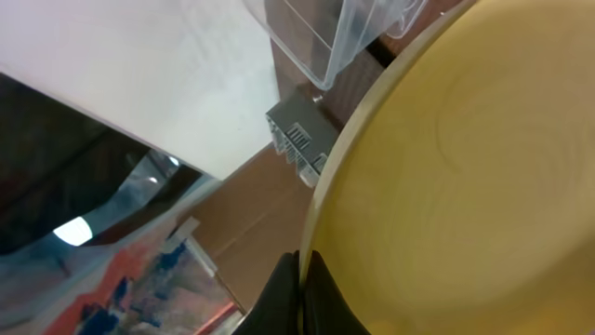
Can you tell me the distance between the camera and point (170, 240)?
1263mm

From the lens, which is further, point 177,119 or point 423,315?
point 177,119

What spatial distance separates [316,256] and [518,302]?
140mm

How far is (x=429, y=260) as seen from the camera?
0.134m

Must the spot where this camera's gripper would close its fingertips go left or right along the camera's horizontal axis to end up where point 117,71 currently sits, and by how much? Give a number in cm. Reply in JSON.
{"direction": "left", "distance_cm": 26.8}

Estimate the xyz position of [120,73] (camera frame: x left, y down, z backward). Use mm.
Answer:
(268, -143, -460)

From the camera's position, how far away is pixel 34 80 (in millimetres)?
379

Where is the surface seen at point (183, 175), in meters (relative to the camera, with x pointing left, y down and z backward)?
(0.471, 0.039, -1.277)

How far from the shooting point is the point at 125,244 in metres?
1.264

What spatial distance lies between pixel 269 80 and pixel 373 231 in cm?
74.8

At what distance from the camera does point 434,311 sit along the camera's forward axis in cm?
14.5

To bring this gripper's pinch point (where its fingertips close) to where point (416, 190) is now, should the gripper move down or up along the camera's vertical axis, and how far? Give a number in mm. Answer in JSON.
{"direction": "up", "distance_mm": 25}

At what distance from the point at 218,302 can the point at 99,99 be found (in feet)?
3.286

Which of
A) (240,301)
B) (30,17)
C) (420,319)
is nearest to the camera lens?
(420,319)

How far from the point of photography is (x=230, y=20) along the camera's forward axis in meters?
0.521

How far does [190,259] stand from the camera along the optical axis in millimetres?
1251

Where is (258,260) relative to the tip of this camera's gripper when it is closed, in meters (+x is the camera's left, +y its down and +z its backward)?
(0.148, 0.353, -1.151)

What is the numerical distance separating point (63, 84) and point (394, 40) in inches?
17.11

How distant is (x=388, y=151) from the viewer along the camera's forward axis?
0.351 ft

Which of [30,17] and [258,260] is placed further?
[258,260]

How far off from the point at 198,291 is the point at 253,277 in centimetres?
23.2

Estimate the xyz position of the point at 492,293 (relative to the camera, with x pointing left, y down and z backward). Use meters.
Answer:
(-0.102, 0.066, -0.154)

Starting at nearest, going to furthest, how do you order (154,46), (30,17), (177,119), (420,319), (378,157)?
(378,157) < (420,319) < (30,17) < (154,46) < (177,119)

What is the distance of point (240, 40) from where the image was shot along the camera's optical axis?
58.8 cm

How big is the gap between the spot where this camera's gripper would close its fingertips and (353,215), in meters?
0.032

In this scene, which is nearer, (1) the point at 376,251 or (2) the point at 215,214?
(1) the point at 376,251

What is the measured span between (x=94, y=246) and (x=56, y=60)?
114.7 centimetres
